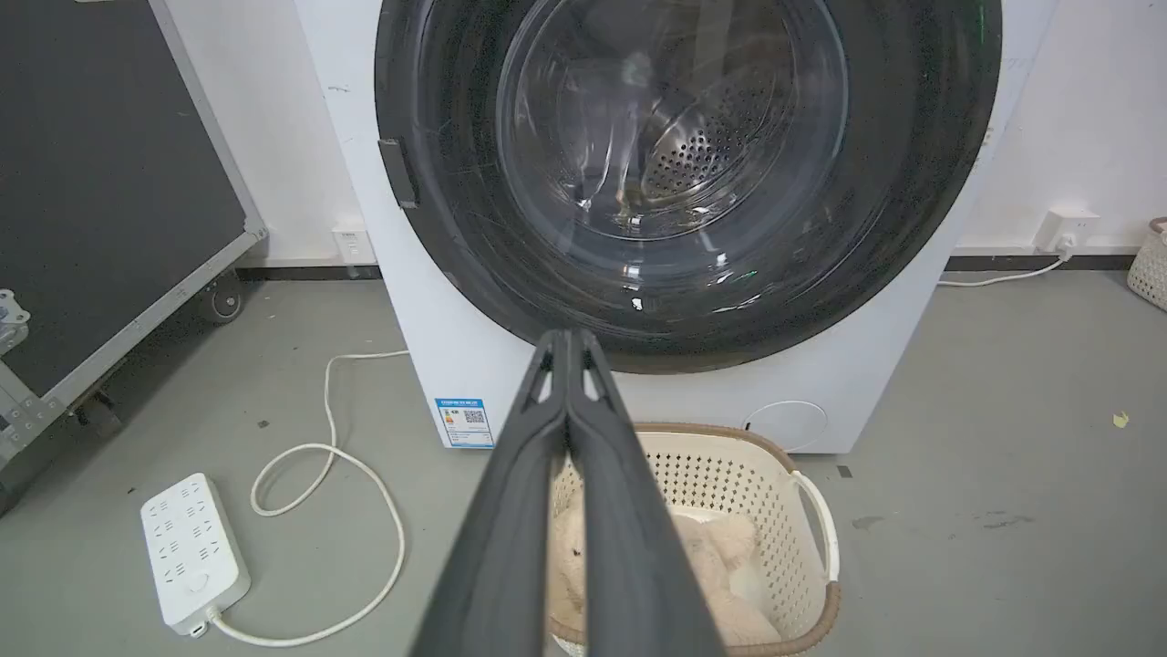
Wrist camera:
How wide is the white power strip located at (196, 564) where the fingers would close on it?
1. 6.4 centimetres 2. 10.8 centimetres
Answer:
2.
